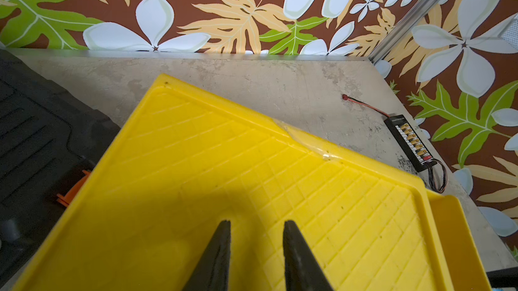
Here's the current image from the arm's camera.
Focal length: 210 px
- the black tool case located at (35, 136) lateral offset from the gripper axis: Left 22.7 centimeters.
- TCP to the black tool case along tool axis: 11.8 centimeters.
